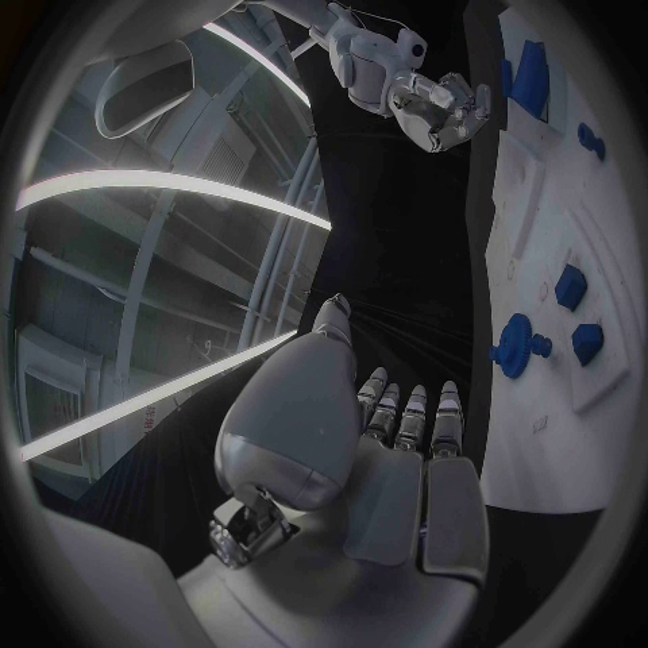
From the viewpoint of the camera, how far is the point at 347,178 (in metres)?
1.300

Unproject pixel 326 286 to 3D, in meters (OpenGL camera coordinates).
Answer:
(-0.003, 0.266, -1.573)

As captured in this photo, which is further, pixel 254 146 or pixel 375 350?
pixel 254 146

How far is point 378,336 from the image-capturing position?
3.534 feet

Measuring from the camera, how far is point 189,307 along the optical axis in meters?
1.821

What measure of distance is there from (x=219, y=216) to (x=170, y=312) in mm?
1077

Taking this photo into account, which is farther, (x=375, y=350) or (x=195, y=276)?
(x=195, y=276)

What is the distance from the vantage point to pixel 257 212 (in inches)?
84.90

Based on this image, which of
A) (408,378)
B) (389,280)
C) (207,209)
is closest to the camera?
(408,378)

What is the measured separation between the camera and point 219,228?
73.41 inches

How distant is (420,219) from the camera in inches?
43.50

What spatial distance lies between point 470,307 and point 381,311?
0.552 m

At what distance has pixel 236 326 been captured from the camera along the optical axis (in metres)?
2.287

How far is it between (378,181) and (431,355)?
1.032m

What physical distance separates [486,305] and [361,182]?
1319 millimetres

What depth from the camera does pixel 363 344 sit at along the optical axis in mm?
1110

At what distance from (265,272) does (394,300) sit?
1.571 metres

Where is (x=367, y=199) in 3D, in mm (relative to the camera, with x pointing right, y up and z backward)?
(332, 805, -1302)

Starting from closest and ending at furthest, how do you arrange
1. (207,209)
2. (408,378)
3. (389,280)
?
(408,378), (389,280), (207,209)

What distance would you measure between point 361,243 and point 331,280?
1.213 feet

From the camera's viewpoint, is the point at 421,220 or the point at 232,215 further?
the point at 232,215

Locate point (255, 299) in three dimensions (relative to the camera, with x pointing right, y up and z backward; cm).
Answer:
(-85.3, 25.3, -210.4)

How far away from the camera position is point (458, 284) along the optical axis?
91.4cm
